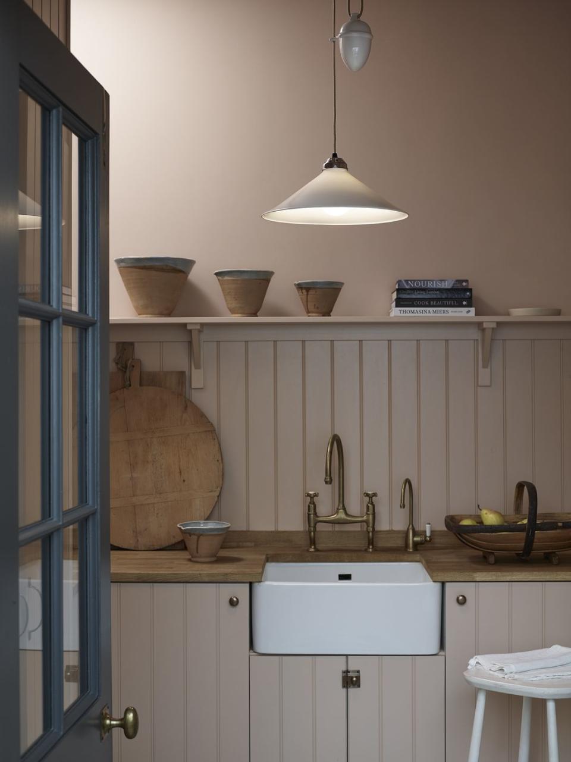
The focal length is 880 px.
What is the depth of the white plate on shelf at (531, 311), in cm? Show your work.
Endpoints: (508, 312), (561, 311)
Actual size ≈ 18.8 cm
Size in pixels = √((561 - 508)² + (312 - 311)²) = 53 px
Distance from the camera = focal length · actual size / size in pixels = 880 · 18.8 / 53 = 312.2 cm
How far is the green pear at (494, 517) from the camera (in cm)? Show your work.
Endpoints: (480, 517), (503, 517)
Actual size ≈ 7.8 cm
Size in pixels = 503 - 480 = 23 px
Distance from the camera = focal length · actual size / size in pixels = 880 · 7.8 / 23 = 298.4 cm
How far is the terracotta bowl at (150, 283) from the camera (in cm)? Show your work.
Endpoints: (114, 263), (195, 263)
Actual size ≈ 28.1 cm
Size in pixels = 195 - 114 = 81 px
Distance from the camera = focal length · actual size / size in pixels = 880 · 28.1 / 81 = 305.3 cm
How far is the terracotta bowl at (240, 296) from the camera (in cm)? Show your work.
Endpoints: (214, 275), (273, 275)
Actual size ≈ 20.5 cm
Size in pixels = 273 - 214 = 59 px
Distance from the camera = focal length · actual size / size in pixels = 880 · 20.5 / 59 = 305.8 cm
